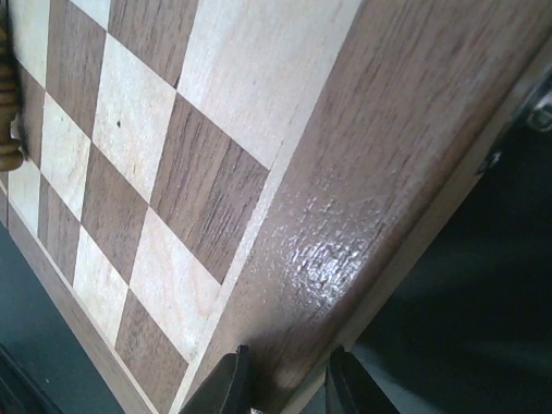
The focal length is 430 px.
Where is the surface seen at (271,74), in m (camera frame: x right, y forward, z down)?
(-0.001, 0.073, -0.022)

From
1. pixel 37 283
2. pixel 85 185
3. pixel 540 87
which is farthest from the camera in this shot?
pixel 37 283

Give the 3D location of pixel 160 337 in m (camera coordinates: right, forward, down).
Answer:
(-0.032, 0.117, 0.036)

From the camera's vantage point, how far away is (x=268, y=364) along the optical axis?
0.089m

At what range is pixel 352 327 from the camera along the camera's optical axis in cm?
8.0

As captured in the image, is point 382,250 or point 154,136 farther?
point 154,136

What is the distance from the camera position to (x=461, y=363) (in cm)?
8.4

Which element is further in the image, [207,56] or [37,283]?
[37,283]

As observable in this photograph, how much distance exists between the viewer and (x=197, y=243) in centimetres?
9.7

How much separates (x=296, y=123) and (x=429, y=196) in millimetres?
25

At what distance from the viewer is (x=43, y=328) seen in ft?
0.870

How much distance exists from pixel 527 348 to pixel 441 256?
0.071 ft

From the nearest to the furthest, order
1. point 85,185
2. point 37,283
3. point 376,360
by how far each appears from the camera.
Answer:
1. point 376,360
2. point 85,185
3. point 37,283

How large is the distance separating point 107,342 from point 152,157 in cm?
7.5

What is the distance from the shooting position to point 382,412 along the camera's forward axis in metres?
0.062

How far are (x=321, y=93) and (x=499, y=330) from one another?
54 millimetres

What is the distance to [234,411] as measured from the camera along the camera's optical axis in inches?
2.57

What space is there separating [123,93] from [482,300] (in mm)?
92

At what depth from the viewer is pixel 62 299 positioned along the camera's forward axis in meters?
0.161

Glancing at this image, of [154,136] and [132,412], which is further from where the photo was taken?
[132,412]

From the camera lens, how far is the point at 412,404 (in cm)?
9.4

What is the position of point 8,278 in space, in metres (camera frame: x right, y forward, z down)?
(-0.189, 0.296, 0.050)

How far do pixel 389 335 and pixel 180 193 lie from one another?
0.187ft
